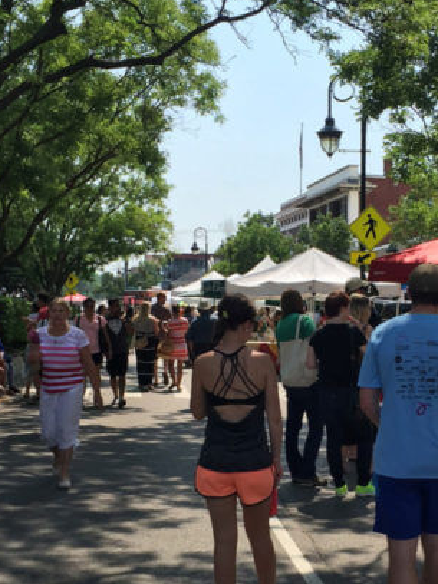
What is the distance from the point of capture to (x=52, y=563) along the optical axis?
23.2 feet

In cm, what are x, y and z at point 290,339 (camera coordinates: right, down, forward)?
(69, 46, 1056)

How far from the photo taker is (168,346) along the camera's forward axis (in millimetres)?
23351

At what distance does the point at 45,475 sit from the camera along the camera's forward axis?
10.8m

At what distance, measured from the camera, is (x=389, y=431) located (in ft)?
16.2

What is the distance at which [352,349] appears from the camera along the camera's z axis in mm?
9541

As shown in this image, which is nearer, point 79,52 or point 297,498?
point 297,498

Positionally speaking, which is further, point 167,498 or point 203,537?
point 167,498

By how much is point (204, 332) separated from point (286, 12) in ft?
16.2

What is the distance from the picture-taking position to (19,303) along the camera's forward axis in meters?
33.0

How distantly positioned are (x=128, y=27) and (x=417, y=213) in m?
20.2

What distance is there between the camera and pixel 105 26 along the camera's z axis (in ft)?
76.3

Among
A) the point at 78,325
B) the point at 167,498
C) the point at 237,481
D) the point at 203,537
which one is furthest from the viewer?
the point at 78,325

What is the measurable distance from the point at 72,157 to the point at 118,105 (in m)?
2.42

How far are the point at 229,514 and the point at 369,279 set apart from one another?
31.8 ft

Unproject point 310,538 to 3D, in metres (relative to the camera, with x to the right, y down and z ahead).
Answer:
(0.68, 1.83, 8.02)

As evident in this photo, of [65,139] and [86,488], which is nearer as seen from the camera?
[86,488]

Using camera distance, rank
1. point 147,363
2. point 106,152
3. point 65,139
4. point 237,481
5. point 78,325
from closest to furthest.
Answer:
point 237,481 < point 78,325 < point 147,363 < point 65,139 < point 106,152

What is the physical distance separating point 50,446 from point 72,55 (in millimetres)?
16817

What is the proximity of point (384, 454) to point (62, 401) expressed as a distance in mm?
5343

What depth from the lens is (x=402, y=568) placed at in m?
4.85

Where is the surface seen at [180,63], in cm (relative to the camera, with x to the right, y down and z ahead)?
(-83, -495, 2415)

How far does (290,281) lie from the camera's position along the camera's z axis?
81.0 feet
